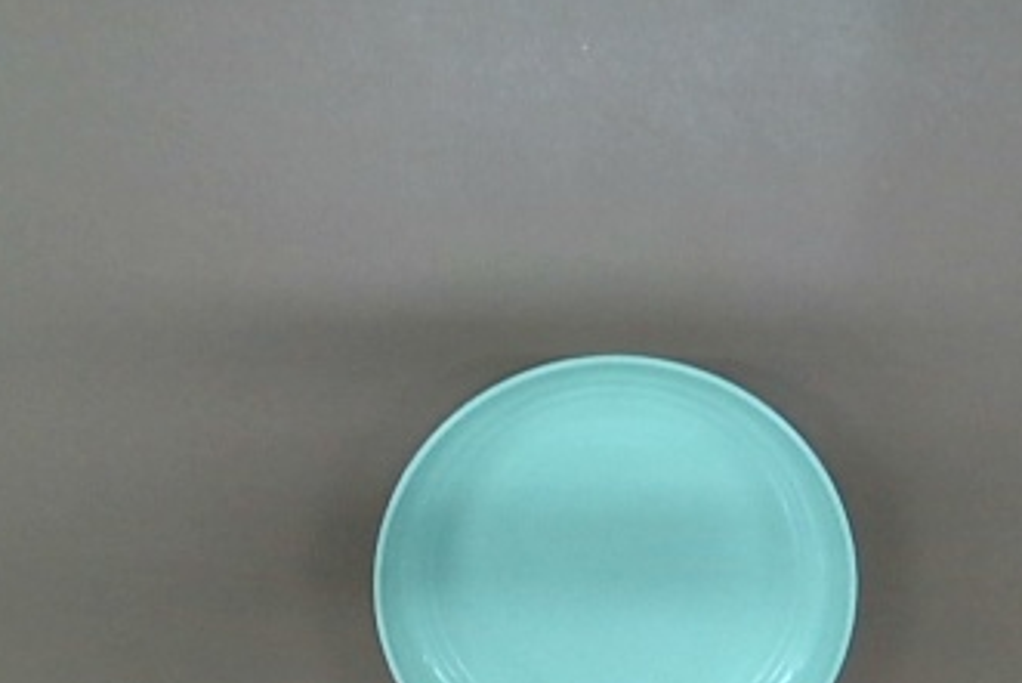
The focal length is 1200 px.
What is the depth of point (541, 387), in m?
0.50
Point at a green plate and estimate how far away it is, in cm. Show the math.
Location: (622, 573)
Opposite edges: (375, 584), (856, 584)
Size in pixels = 856 - 375 = 481 px
Real size ~ 20.0 cm
Depth = focal length * real size / size in pixels = 1200 * 20.0 / 481 = 49.9 cm
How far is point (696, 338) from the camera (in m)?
0.51
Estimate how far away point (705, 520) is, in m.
0.51
